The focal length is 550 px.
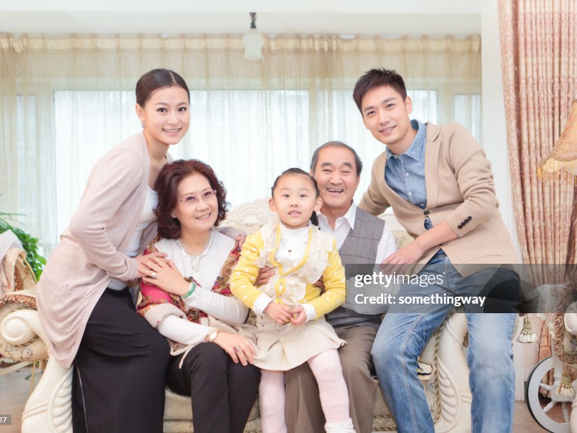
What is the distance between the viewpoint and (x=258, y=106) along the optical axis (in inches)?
196

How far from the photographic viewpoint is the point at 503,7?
3.29 metres

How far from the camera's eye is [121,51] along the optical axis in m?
4.88

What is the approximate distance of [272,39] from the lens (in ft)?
16.1

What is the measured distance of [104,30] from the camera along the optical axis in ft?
15.7

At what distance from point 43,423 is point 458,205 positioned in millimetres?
1703

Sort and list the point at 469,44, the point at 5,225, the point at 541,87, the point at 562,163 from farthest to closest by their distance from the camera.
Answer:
the point at 469,44
the point at 5,225
the point at 541,87
the point at 562,163

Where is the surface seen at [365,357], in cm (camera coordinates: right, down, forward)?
(27, 49, 191)

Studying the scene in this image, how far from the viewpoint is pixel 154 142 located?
2.12 metres

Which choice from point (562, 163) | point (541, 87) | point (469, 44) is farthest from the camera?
point (469, 44)

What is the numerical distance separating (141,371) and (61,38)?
3.98m

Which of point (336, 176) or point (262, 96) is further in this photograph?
point (262, 96)

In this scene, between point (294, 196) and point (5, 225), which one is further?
point (5, 225)

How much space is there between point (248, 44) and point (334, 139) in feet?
4.29

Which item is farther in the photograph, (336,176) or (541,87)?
(541,87)

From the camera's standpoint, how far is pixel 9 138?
16.0 feet

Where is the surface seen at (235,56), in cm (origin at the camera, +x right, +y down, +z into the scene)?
(-47, -144, 494)

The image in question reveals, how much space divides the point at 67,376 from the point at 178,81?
45.1 inches

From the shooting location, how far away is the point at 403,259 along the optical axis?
6.90ft

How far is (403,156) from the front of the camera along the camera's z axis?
2270 millimetres

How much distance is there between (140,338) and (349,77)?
12.0 ft

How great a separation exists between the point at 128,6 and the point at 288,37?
1.57m

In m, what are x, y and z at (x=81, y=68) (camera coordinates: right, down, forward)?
(-1.84, -1.31, 4.88)
